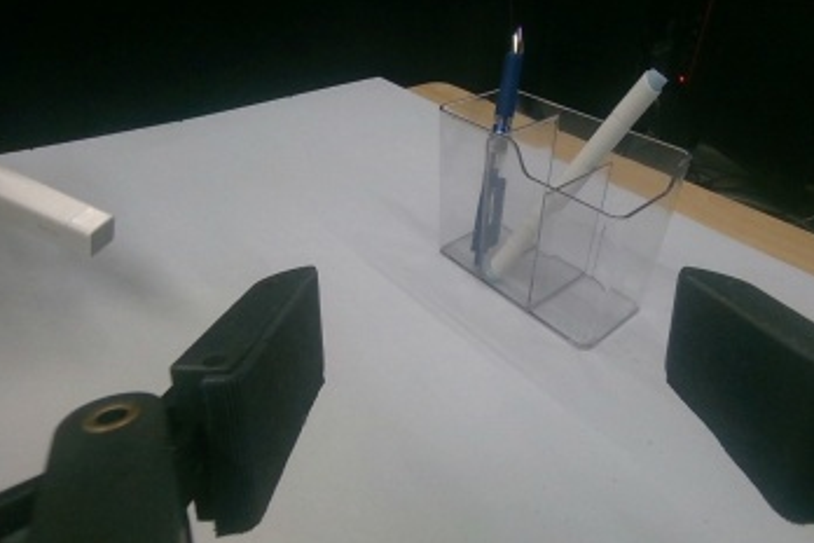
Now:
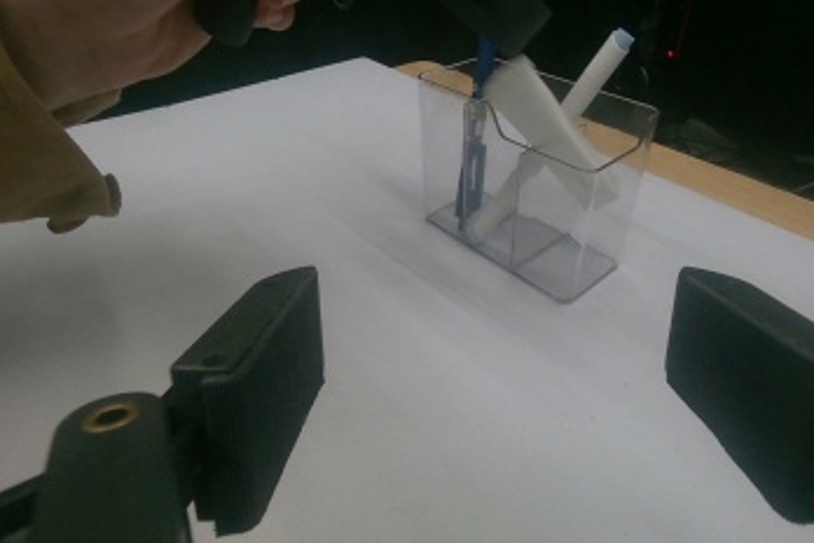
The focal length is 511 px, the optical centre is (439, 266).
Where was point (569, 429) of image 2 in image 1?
[589, 488]
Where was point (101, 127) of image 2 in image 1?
[110, 142]
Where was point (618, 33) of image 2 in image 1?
[651, 74]
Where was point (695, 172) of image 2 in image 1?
[715, 207]
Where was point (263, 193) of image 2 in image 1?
[273, 216]
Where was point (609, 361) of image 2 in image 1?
[631, 413]
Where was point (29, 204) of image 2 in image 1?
moved
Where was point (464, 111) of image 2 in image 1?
[486, 145]
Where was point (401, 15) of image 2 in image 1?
[415, 34]
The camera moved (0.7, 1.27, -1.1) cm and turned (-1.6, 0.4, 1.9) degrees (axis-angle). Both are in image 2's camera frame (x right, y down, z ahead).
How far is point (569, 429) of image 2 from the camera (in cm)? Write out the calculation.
Match in image 1: (589, 488)
Lens distortion: small
With the camera's turn undone = (589, 488) rotated by (1.6, -0.4, -1.9) degrees = (590, 466)
Shift in y = 466 − 429 = 37 px
Pixels from centre = 466 − 266 = 200 px
Depth = (focal length × move down − pixels from centre × move ahead) / shift = (511 × 1.27 − 200 × (-1.1)) / 37 = (648.97 − (-220)) / 37 = 868.97 / 37 = 23.5 cm
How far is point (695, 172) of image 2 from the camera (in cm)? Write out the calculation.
Match in image 1: (715, 207)
Lens distortion: small
With the camera's turn undone = (715, 207) rotated by (1.6, -0.4, -1.9) degrees = (709, 184)
Shift in x = 709 − 695 = 14 px
Pixels from centre = 709 − 439 = 270 px
Depth = (focal length × move right − pixels from centre × move ahead) / shift = (511 × 0.7 − 270 × (-1.1)) / 14 = (357.7 − (-297)) / 14 = 654.7 / 14 = 46.8 cm
